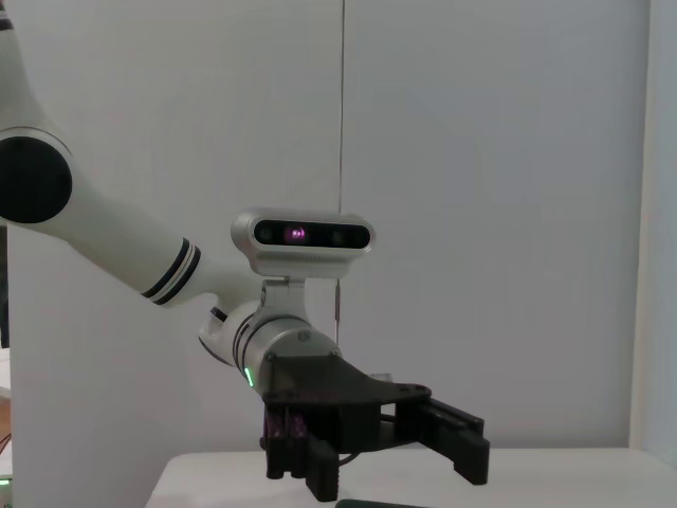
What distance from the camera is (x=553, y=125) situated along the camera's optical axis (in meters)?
0.803

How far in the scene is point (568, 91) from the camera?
802 millimetres

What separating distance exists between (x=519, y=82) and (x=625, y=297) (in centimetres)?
31.3

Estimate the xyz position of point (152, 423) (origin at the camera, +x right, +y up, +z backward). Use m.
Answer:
(-0.235, -0.205, -0.787)

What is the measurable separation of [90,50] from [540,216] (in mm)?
571

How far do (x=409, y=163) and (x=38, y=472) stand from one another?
586 mm

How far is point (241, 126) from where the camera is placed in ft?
2.493

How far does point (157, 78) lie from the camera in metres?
0.747

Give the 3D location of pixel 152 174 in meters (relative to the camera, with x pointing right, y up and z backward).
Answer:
(-0.227, 0.096, -0.756)

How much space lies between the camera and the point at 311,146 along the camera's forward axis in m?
0.769

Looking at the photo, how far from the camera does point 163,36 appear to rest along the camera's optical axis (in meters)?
0.743

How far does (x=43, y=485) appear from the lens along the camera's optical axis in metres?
0.783

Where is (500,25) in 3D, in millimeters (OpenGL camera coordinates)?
(188, 279, -782)

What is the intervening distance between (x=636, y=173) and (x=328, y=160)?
1.306 feet

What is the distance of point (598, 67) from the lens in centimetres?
80.5

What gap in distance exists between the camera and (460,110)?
0.785 meters

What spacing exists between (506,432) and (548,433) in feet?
0.192

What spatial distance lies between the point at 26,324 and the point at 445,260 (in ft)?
1.664
